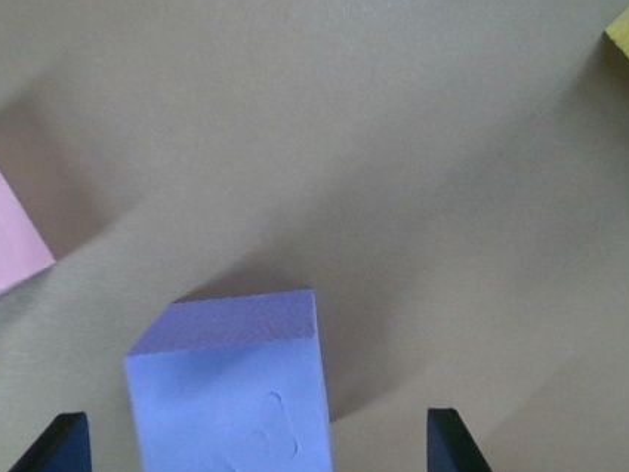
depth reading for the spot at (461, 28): 8.6 inches
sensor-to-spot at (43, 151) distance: 8.8 inches
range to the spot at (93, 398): 9.5 inches
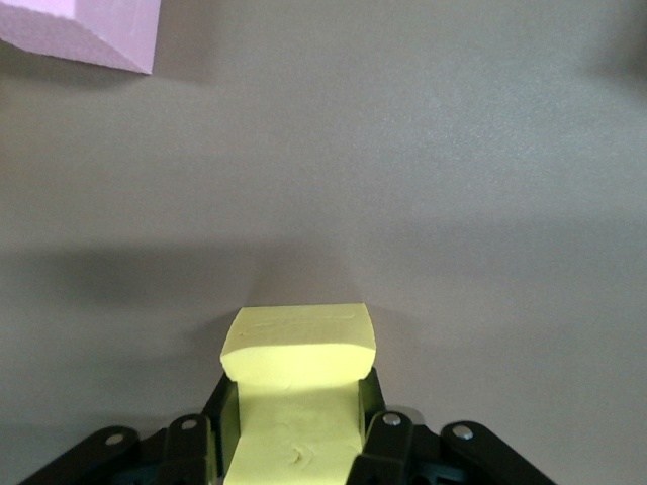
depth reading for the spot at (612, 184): 7.6 inches
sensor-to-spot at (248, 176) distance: 7.5 inches
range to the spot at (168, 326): 7.9 inches
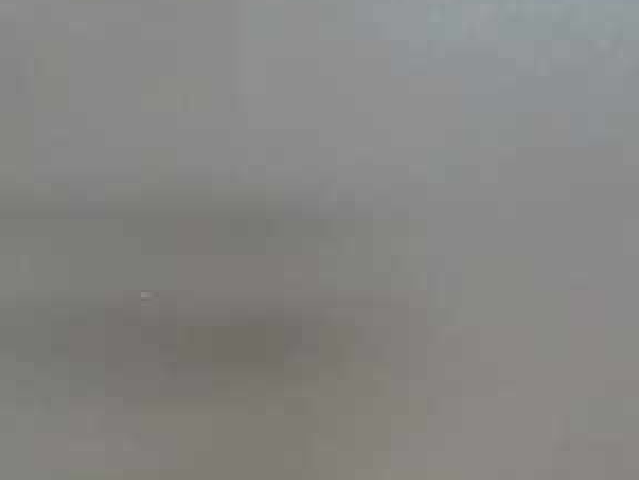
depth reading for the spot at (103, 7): 24.8 inches
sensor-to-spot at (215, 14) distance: 24.6 inches
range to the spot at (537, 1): 23.9 inches
